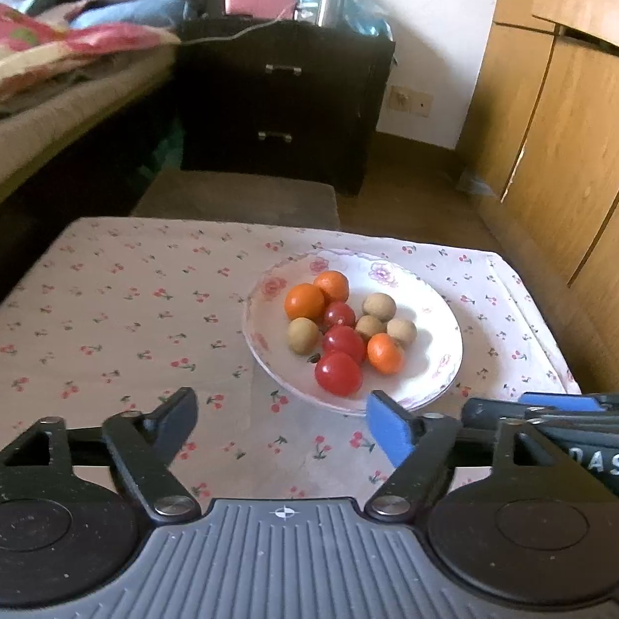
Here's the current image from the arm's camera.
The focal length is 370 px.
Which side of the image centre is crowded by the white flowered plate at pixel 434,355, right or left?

right

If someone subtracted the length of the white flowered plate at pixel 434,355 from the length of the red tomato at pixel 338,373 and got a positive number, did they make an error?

yes

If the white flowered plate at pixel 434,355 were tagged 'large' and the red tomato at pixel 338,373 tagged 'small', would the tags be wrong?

no

